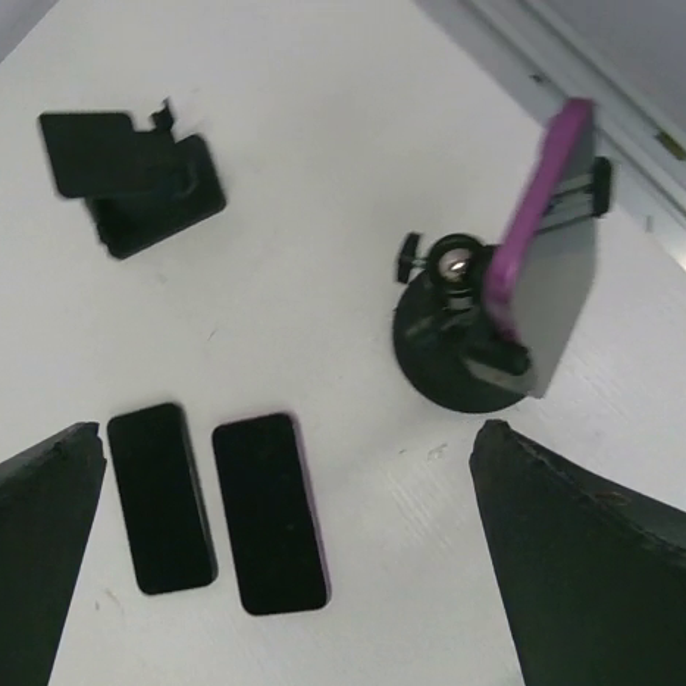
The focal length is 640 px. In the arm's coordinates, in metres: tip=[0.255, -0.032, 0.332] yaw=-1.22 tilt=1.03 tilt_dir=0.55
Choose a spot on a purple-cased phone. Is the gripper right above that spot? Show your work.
Purple-cased phone: at (548, 265)
Where the gripper would land: (434, 431)
Gap right in the image ≈ 0.065 m
Gap up in the image ≈ 0.056 m
Image right, in the arm's axes = (cos(yaw), sin(yaw)) = (cos(-1.22), sin(-1.22)) = (0.344, -0.939)
Image up, in the arm's axes = (-sin(yaw), cos(yaw)) = (0.939, 0.344)
Move = gap right * image right + gap up * image up = 0.065 * (0.344, -0.939) + 0.056 * (0.939, 0.344) = (0.075, -0.042) m
New position = tip + move = (0.255, -0.032) + (0.075, -0.042) = (0.330, -0.074) m
Distance to move = sqrt(0.075^2 + (-0.042)^2) = 0.086 m
Lined up (within 0.02 m)? 0.086 >= 0.02, so no
